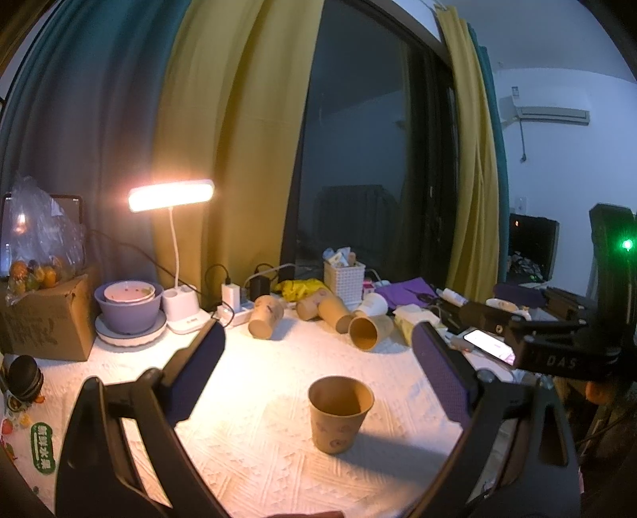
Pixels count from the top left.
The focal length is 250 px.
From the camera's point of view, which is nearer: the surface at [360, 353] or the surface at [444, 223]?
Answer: the surface at [360, 353]
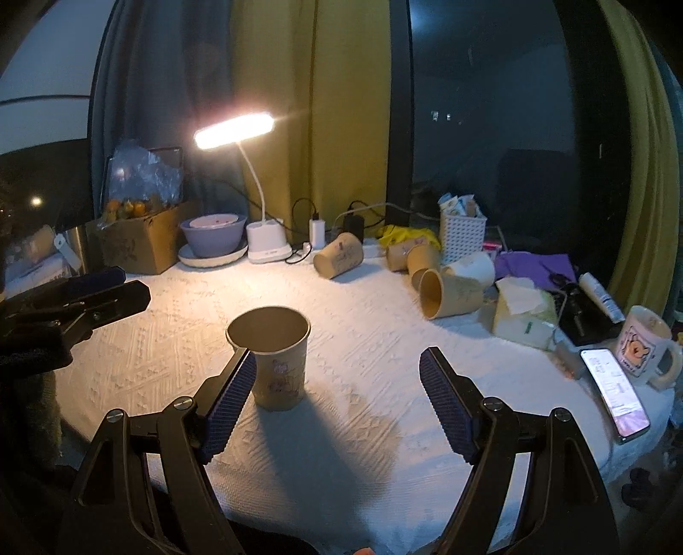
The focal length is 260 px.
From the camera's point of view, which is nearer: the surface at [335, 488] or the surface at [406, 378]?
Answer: the surface at [335, 488]
